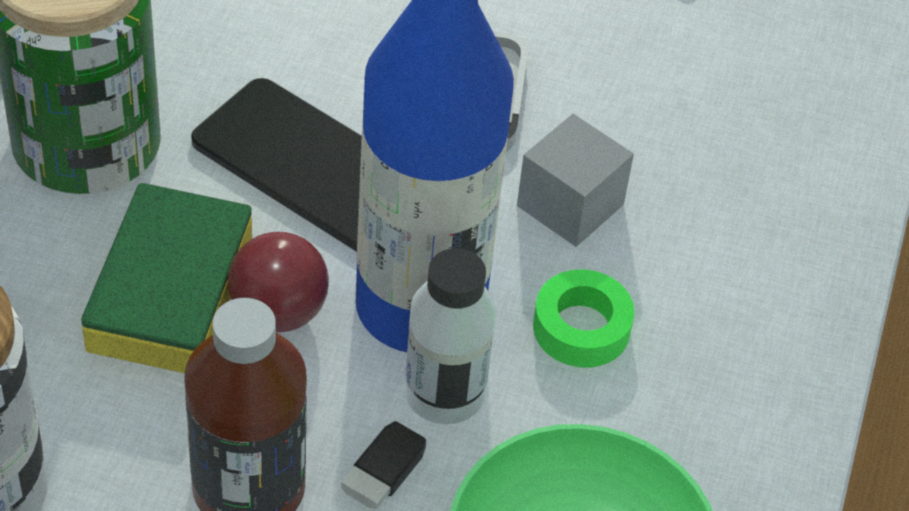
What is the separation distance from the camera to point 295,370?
39.63 inches

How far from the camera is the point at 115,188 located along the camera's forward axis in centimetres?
121.5

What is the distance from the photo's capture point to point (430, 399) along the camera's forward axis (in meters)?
1.11

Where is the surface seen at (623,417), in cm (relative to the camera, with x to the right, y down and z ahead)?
(9.4, 9.0, 113.4)

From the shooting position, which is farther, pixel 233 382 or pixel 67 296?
pixel 67 296

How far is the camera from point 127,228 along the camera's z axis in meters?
1.16

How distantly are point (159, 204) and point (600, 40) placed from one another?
0.32 meters

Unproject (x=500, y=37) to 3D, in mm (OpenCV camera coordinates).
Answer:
(29, -139, 1300)

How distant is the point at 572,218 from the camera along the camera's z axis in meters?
1.19

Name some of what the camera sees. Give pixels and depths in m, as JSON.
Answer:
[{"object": "ball", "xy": [281, 277], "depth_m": 1.115}, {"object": "plug", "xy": [384, 465], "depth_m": 1.089}]

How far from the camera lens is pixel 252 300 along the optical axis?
0.99 metres

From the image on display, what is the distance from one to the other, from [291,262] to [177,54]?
231 millimetres

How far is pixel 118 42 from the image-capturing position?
1.12 meters

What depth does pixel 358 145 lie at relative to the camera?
1238 mm

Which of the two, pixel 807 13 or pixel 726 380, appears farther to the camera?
pixel 807 13

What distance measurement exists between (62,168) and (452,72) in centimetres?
30.1

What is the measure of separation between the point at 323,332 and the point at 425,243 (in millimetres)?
113

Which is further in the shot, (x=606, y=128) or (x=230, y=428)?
(x=606, y=128)
